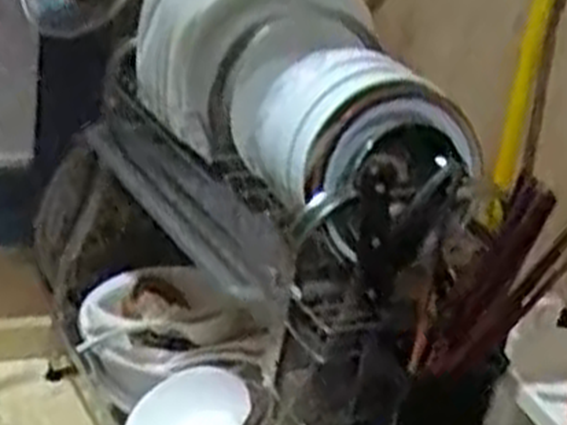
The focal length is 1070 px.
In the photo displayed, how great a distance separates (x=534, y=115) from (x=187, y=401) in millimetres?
375

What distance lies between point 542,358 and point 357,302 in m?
0.138

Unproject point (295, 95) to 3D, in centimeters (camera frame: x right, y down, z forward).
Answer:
(1.0, -9.1, 82.5)

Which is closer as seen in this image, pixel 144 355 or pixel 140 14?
pixel 140 14

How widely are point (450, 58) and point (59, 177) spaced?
382 mm

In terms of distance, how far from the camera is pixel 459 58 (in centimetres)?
91.3

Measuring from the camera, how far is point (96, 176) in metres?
1.027

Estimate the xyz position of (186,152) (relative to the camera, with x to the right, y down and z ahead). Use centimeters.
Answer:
(-8.6, -5.3, 94.3)

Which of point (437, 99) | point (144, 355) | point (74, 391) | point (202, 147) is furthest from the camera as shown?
point (74, 391)

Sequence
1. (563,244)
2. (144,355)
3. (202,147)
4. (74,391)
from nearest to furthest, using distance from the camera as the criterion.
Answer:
1. (563,244)
2. (202,147)
3. (144,355)
4. (74,391)

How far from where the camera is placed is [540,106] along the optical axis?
843mm

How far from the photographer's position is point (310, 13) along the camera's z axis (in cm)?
84.7

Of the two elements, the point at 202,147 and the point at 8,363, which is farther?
the point at 8,363

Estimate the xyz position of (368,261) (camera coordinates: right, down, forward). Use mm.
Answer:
(61, 35, 758)

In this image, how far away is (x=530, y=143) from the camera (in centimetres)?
85.2

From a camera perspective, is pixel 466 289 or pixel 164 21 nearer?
pixel 466 289

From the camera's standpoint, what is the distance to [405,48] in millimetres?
1006

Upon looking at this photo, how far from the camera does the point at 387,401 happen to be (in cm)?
76.8

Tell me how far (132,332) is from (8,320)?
17.5 centimetres

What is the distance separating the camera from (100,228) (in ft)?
3.591

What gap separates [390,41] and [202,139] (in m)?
0.217

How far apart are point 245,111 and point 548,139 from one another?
0.797 feet

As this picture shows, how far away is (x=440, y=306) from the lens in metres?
0.737
